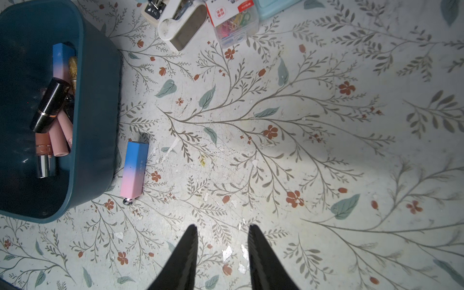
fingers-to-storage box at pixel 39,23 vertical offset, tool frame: Up: 12.0 centimeters.
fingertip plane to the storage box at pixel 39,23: 17.3 centimeters.
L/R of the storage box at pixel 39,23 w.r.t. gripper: Left.
